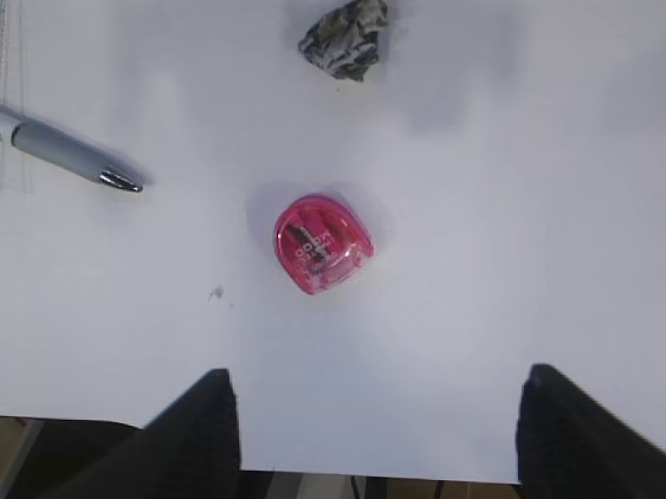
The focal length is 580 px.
Relative to where the hand is now, is the pink sharpener left or right? -> left
How much does the wrist need to advance for the fingertips to be even with the pink sharpener? Round it. Write numbers in words. -> thirteen centimetres
